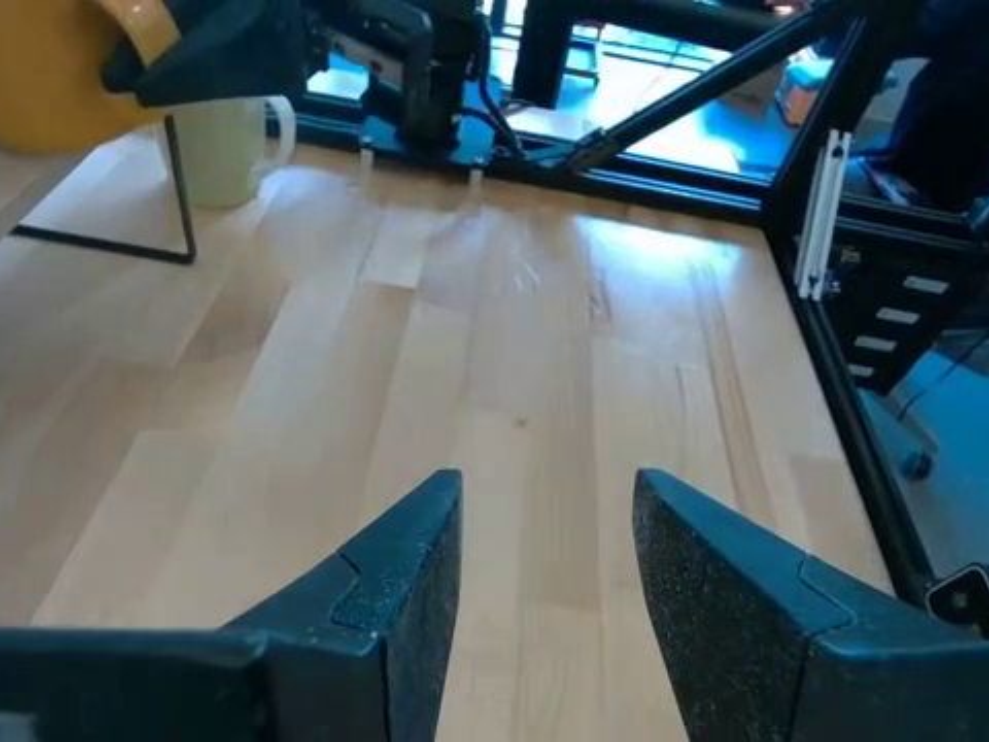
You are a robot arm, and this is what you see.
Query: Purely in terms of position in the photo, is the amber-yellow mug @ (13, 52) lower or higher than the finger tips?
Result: higher
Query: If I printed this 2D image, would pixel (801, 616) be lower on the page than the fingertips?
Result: yes
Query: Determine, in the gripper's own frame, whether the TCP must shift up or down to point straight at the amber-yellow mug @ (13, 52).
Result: up
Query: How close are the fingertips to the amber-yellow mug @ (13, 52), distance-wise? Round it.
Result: ~0.31 m
